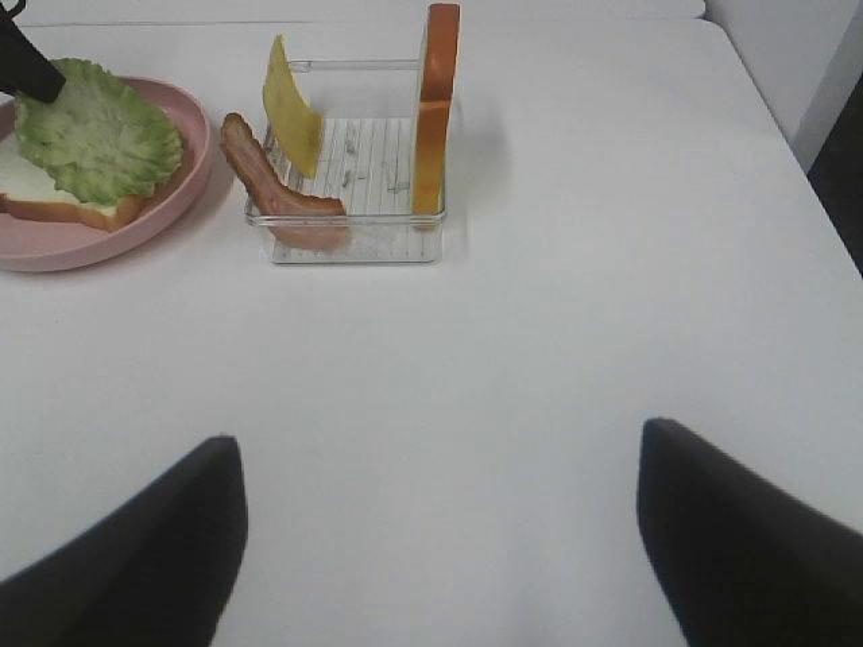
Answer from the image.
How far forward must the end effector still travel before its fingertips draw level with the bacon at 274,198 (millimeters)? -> 346
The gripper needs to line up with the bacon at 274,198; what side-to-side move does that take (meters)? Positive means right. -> -0.098
